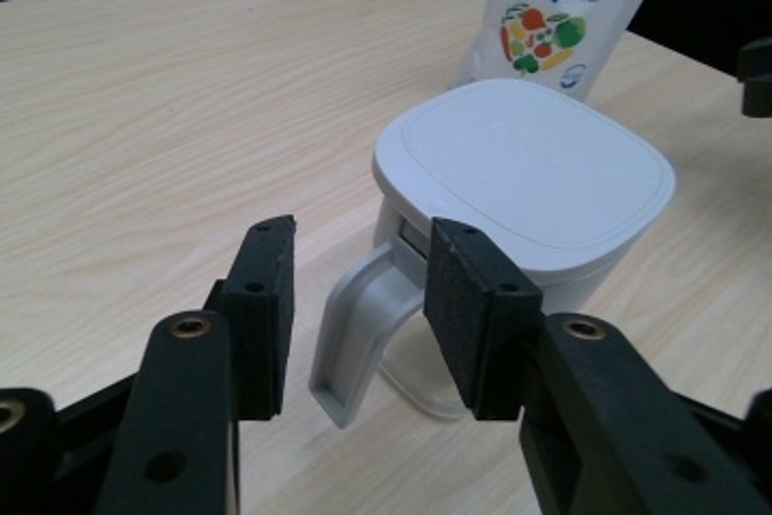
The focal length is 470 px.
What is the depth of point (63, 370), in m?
0.206
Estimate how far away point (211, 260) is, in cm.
25.1
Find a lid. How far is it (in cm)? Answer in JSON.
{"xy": [505, 159], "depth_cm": 13.9}
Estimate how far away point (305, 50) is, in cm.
40.5
